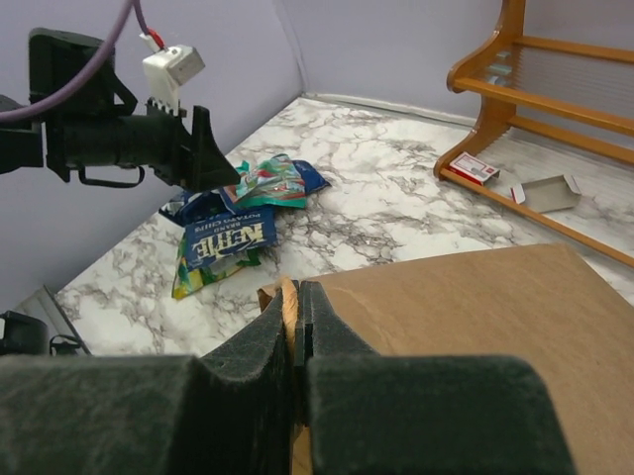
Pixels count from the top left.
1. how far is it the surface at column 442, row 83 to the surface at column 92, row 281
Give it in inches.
29.9 inches
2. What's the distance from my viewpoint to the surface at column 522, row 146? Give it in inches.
25.1 inches
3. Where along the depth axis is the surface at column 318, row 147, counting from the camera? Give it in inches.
31.9 inches
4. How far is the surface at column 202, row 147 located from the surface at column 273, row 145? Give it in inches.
17.2 inches
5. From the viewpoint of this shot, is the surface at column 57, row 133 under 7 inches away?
no
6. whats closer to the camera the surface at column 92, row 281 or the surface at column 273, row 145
the surface at column 92, row 281
